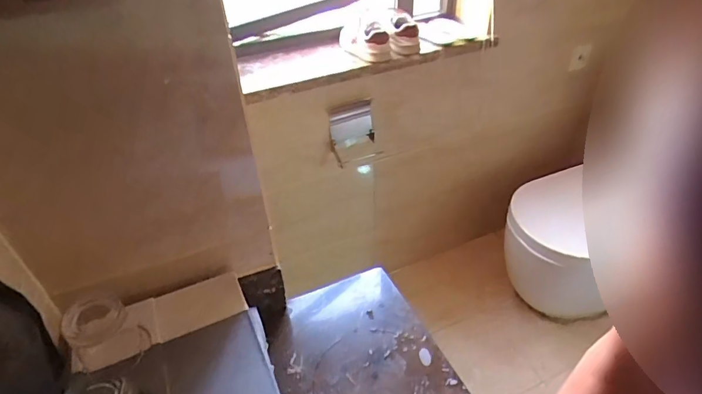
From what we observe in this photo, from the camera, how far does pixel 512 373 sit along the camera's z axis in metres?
1.308

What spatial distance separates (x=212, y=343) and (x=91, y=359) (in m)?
0.147

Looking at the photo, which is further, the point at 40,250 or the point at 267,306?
the point at 267,306

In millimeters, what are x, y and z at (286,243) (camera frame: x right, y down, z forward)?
(-206, 148, 1383)

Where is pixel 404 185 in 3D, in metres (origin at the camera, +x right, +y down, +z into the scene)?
(0.169, -0.037, 1.375)

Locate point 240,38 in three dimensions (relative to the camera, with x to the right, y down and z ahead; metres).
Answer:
(-0.264, -0.378, 1.029)

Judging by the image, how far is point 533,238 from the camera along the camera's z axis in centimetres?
121.7

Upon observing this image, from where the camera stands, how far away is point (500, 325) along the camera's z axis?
4.708 ft

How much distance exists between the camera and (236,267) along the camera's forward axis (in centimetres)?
68.7

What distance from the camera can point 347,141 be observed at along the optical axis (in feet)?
3.787

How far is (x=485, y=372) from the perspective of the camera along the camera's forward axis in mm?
1319

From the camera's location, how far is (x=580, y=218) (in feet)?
3.857

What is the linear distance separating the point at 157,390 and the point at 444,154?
1044mm

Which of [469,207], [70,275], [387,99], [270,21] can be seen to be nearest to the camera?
[70,275]

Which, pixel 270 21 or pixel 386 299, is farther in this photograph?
pixel 270 21

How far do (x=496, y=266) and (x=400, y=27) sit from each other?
3.530 feet

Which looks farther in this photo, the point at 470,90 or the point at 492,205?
the point at 492,205

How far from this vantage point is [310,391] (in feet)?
2.133

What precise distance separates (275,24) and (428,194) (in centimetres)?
73.4

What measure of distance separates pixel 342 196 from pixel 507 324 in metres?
0.705

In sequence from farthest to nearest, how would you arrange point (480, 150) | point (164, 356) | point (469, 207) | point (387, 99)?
point (469, 207), point (480, 150), point (387, 99), point (164, 356)

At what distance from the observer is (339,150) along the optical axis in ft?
3.855

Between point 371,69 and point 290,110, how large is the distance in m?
0.220
